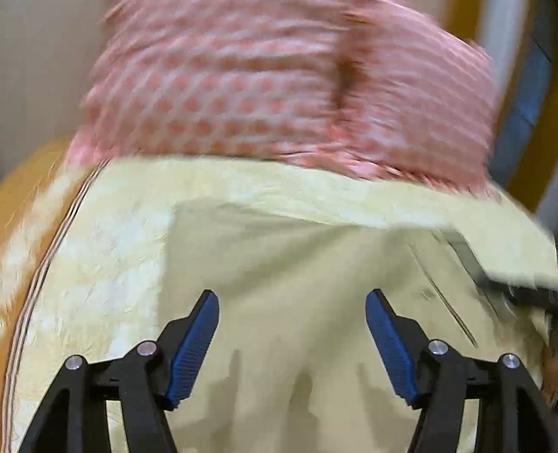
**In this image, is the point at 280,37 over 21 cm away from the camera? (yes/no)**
yes

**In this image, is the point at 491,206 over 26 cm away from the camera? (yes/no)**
yes

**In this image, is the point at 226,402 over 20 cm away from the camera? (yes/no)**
no

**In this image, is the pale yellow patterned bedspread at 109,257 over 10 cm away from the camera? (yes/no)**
yes

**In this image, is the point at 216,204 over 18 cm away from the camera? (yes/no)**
yes

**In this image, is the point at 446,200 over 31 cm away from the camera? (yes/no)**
yes

